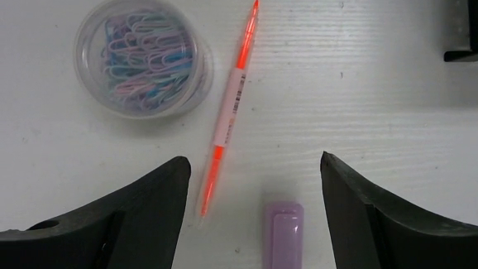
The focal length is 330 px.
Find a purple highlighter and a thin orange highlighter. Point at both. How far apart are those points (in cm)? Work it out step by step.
Purple highlighter: at (284, 216), depth ≈ 20.2 cm
Thin orange highlighter: at (237, 76), depth ≈ 20.4 cm
Difference in the image plane ≈ 9.1 cm
Depth difference = 20.4 - 20.2 = 0.2 cm
Straight-line distance = √(difference in the image plane² + depth difference²) = √(9.1² + 0.2²) = 9.1 cm
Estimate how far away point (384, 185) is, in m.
0.210
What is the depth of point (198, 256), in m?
0.207
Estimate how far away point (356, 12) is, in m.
0.207
